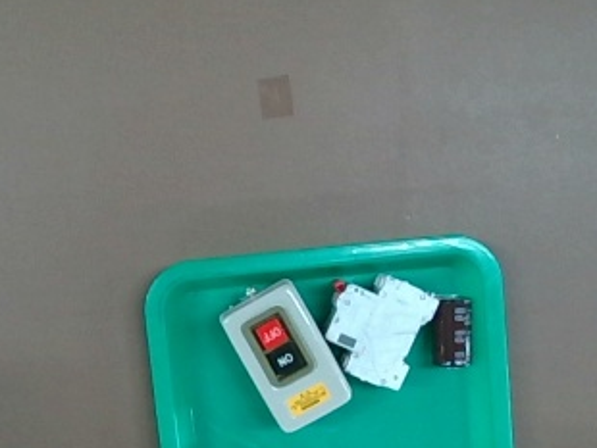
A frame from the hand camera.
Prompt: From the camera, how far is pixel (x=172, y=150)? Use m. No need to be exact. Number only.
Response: 0.56

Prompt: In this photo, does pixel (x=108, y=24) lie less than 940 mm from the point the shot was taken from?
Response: yes

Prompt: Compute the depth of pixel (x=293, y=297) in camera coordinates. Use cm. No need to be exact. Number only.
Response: 52

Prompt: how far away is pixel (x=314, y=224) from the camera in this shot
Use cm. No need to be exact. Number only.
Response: 57

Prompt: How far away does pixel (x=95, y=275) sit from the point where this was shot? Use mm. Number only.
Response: 553

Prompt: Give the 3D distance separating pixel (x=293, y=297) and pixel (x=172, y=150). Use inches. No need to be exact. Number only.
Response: 6

